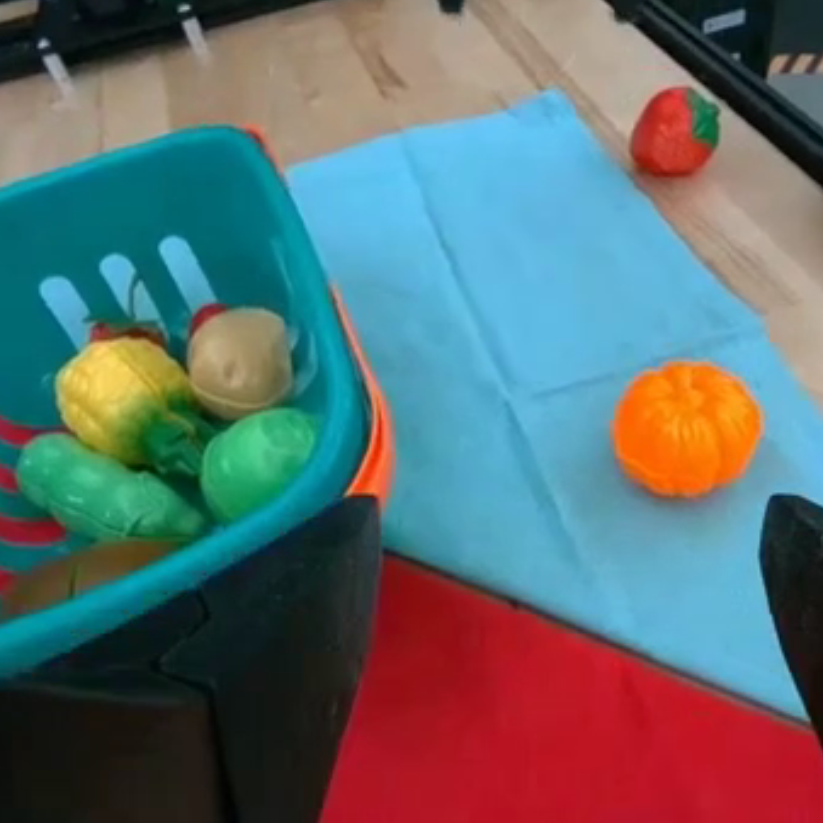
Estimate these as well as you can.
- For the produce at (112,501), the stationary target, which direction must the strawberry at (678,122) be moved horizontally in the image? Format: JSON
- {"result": "left"}
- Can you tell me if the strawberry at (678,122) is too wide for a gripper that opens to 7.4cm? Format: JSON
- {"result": false}
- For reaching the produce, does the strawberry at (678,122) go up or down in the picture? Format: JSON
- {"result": "down"}
